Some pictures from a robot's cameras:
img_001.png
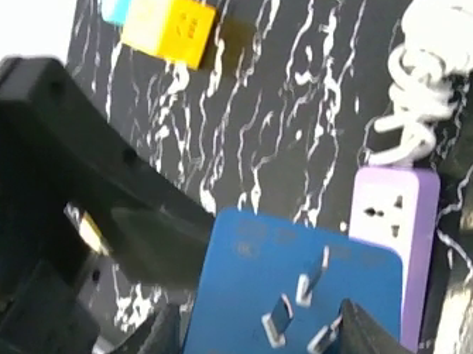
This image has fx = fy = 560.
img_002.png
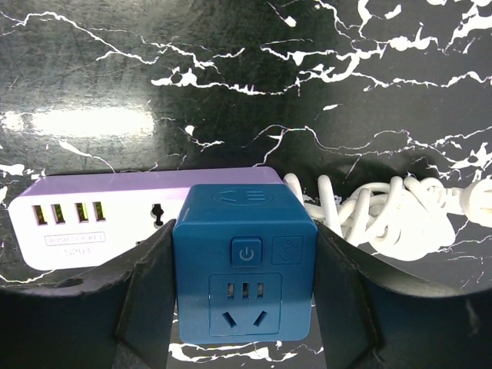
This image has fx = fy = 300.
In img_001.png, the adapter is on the right.
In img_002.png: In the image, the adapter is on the left.
